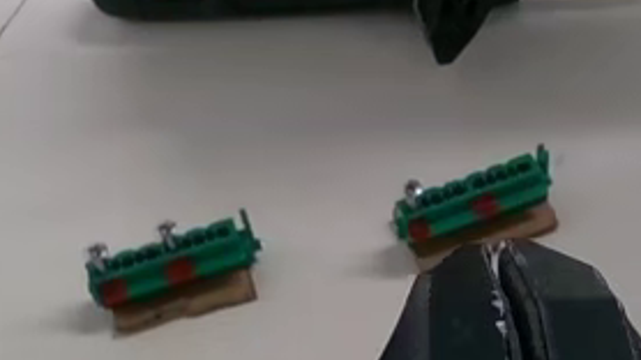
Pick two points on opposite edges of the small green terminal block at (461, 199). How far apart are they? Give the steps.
Actual size ≈ 4.5 cm
Edges: (394, 219), (547, 175)
Size in pixels = √((547 - 394)² + (219 - 175)²) = 159 px
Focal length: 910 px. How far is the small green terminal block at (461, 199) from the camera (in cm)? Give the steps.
Distance from the camera = focal length × actual size / size in pixels = 910 × 4.5 / 159 = 25.8 cm
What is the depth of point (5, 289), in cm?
26.6
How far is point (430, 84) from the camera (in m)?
0.313
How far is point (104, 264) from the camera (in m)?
0.248
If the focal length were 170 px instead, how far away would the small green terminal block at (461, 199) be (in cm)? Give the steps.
Distance from the camera = focal length × actual size / size in pixels = 170 × 4.5 / 159 = 4.8 cm
